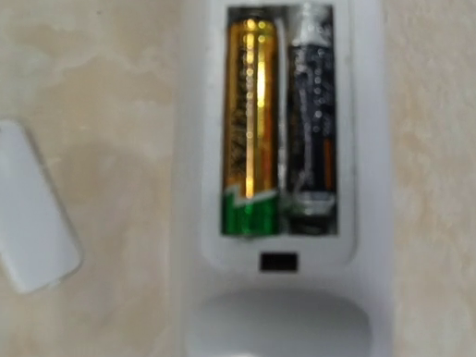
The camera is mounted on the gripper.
How long is the brassy-gold battery? Use millimetres.
Answer: About 43 millimeters.
